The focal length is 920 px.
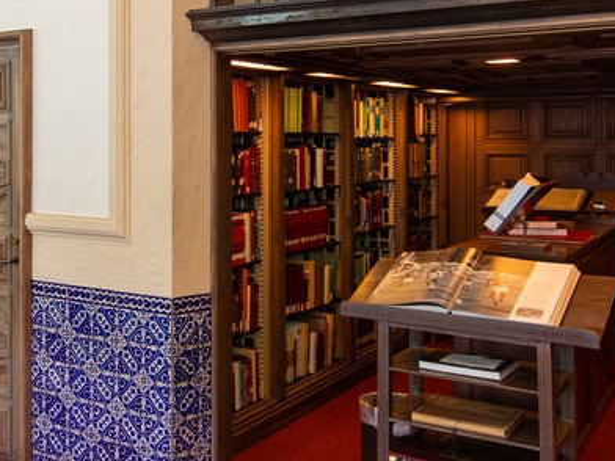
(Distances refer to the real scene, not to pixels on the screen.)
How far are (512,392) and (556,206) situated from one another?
9.16 ft

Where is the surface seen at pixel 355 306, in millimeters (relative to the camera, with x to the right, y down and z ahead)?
(184, 314, 3883)

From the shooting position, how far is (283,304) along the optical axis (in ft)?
16.9

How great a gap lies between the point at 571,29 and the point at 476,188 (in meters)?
4.89

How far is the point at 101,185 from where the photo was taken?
3.93 m

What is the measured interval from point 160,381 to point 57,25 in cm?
165

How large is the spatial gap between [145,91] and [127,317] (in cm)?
96

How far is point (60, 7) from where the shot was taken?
3971mm

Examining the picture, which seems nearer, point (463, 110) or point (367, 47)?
point (367, 47)

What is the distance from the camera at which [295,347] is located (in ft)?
17.7

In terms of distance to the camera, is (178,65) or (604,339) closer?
(178,65)

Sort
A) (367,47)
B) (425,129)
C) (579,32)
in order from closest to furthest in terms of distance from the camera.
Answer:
(579,32), (367,47), (425,129)

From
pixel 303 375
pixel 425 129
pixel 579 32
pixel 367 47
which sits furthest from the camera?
pixel 425 129

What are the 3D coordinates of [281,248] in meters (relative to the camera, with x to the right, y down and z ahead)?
(-0.15, 0.10, 5.10)

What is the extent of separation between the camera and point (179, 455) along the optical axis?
383 centimetres

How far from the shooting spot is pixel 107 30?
3840 millimetres

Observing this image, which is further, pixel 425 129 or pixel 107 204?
pixel 425 129

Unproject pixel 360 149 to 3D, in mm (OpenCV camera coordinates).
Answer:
(338, -556, 6438)

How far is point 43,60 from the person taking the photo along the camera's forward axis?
4.06 metres

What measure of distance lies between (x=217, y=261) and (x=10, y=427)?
1397 millimetres

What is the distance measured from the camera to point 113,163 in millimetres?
3863

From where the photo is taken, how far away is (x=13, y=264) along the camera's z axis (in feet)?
14.0

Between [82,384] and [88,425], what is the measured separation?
0.18 metres
